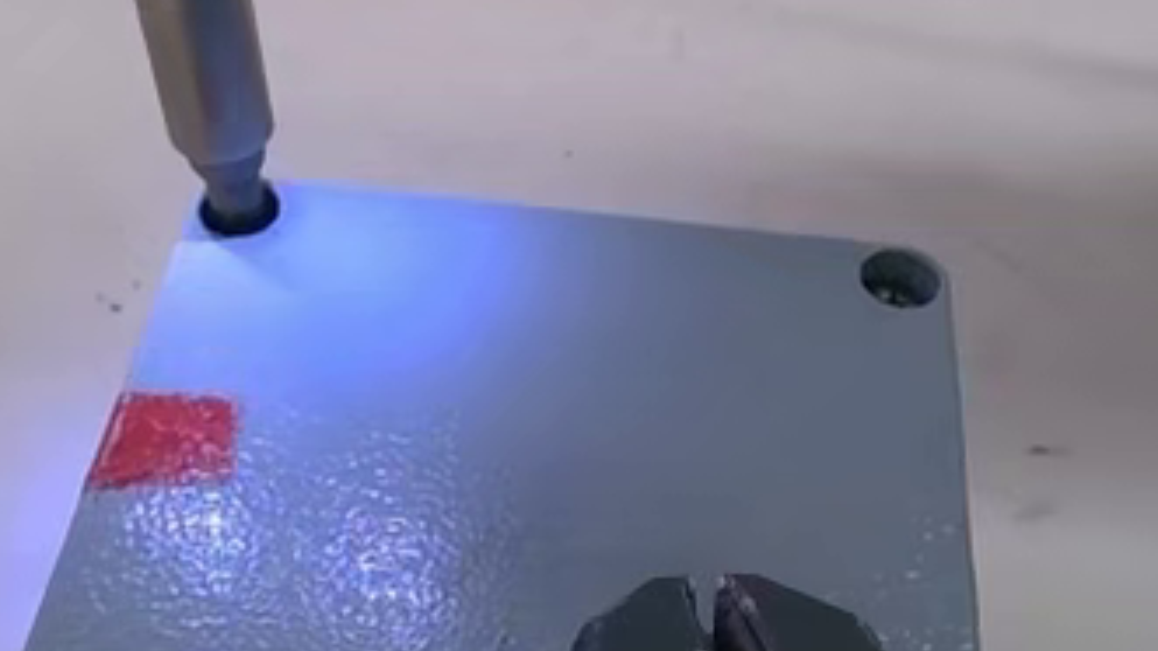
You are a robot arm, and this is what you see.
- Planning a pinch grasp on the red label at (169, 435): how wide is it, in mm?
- Somewhere near 11 millimetres.
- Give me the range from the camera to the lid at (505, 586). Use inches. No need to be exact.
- Roughly 4 inches.
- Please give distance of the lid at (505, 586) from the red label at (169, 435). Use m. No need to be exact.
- Somewhere around 0.03 metres.
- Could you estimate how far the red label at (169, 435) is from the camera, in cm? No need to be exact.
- Close to 11 centimetres.
